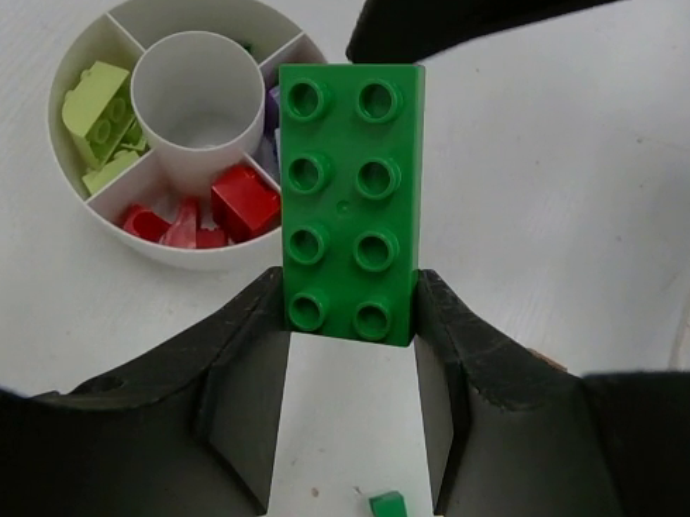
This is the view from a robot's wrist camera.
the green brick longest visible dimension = 6 centimetres
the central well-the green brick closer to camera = the green brick
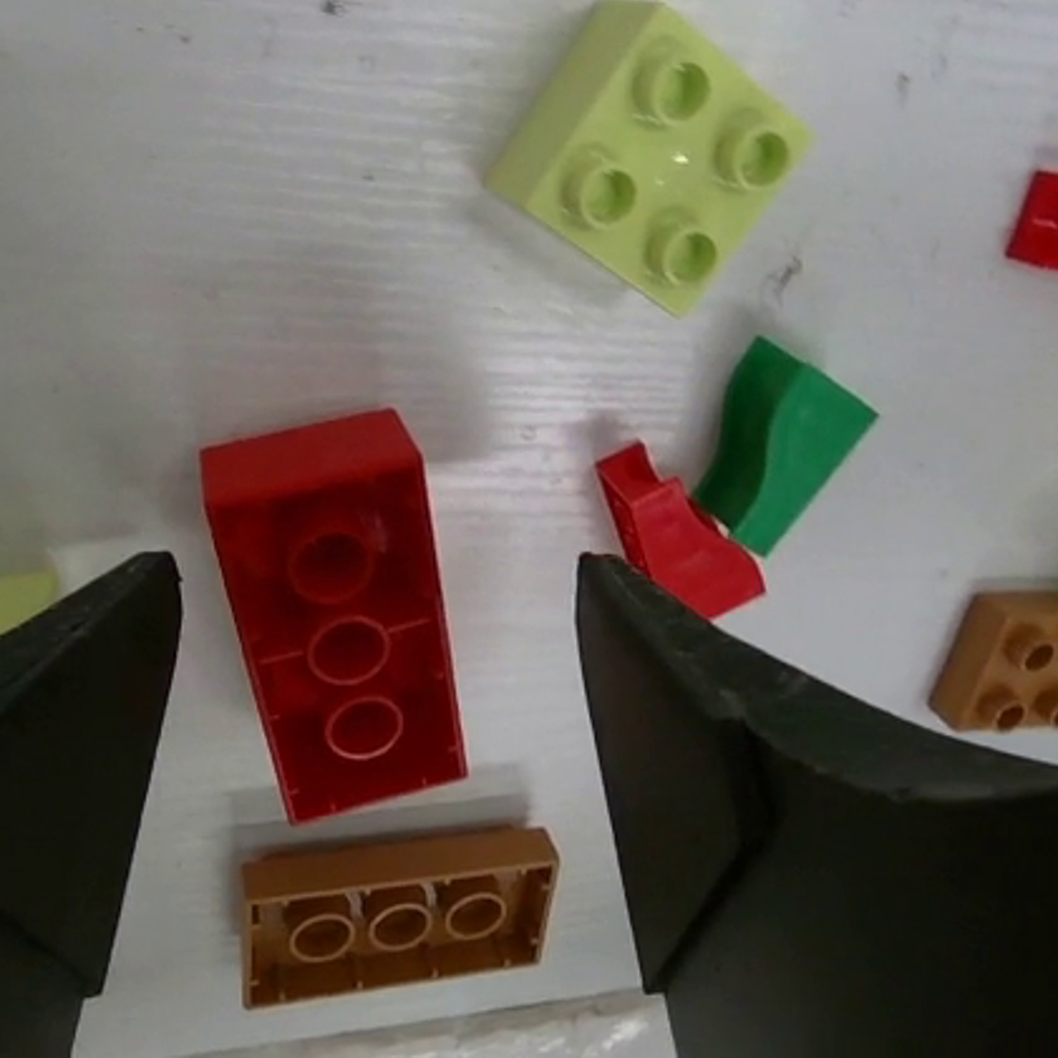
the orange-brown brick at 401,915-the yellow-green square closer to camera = the yellow-green square
